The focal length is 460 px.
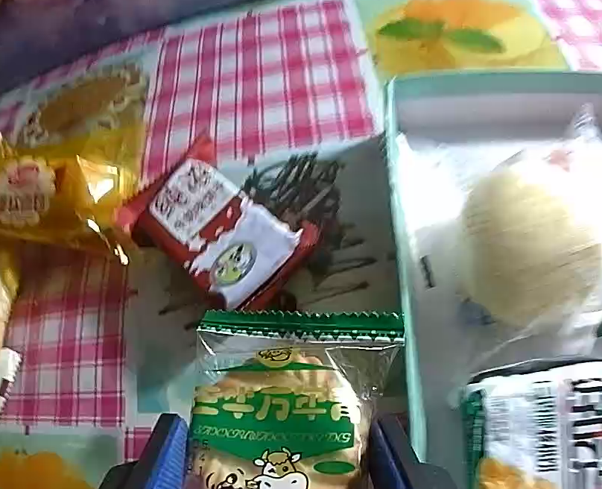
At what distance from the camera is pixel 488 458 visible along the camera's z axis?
4.61 inches

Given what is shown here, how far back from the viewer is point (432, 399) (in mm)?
148

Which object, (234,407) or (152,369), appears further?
(152,369)

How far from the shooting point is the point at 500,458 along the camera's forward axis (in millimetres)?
116

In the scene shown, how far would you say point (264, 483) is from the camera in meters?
0.098

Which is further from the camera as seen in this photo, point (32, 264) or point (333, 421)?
point (32, 264)

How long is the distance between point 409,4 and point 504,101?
0.108 meters

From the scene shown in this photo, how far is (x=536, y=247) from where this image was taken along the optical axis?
13.0 centimetres

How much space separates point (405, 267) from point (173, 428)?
8.9 centimetres

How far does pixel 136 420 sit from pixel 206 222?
0.291ft

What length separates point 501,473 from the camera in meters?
0.114

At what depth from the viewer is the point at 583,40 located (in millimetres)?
215

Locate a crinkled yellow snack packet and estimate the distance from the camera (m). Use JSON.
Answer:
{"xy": [40, 195], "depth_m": 0.185}

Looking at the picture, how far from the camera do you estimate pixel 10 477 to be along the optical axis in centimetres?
17.2

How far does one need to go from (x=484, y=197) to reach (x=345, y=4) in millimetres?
182

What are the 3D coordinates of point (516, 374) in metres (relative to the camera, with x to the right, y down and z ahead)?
(0.069, 0.039, 0.130)

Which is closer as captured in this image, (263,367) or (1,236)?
(263,367)

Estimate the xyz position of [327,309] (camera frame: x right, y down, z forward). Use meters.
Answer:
(0.010, 0.026, 0.178)

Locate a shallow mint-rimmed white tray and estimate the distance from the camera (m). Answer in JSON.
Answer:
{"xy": [593, 88], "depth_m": 0.173}
